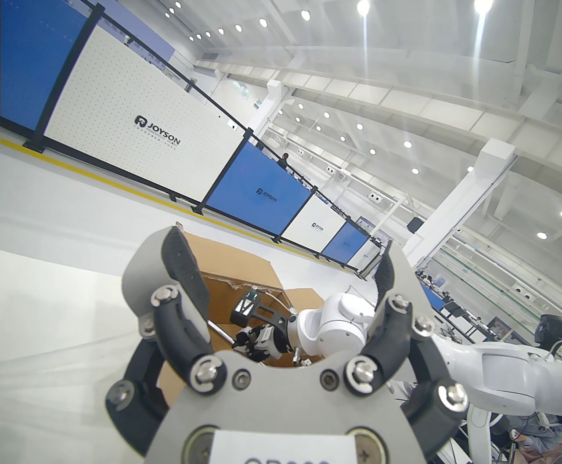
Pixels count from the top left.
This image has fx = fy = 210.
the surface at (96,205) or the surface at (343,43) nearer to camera surface at (96,205)
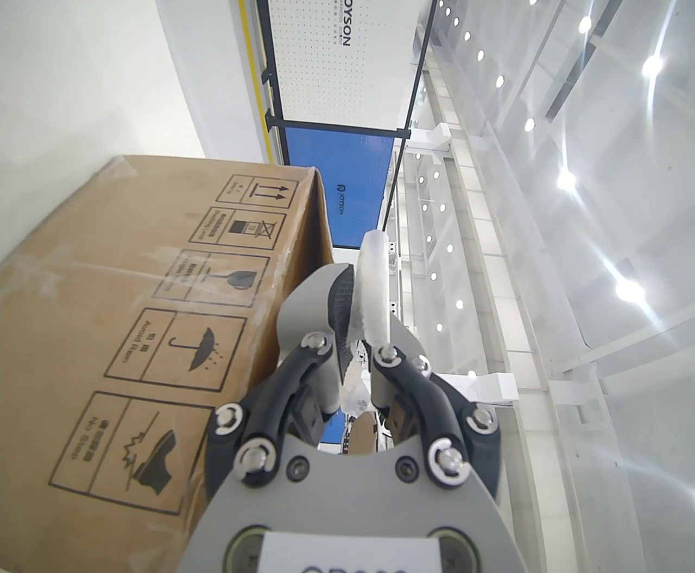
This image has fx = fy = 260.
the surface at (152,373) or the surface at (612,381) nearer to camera surface at (152,373)
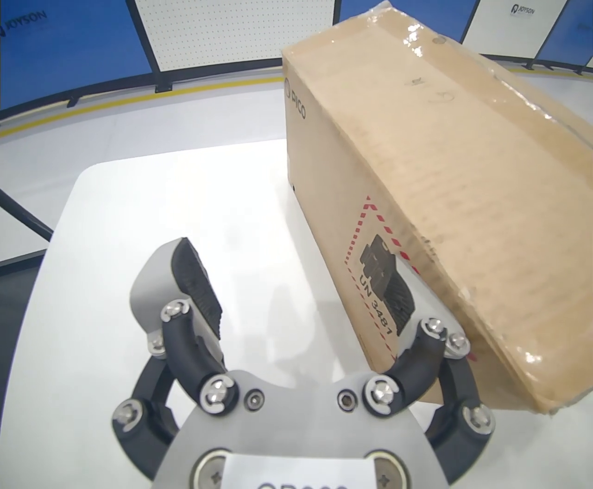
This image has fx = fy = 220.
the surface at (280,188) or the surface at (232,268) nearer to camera surface at (232,268)
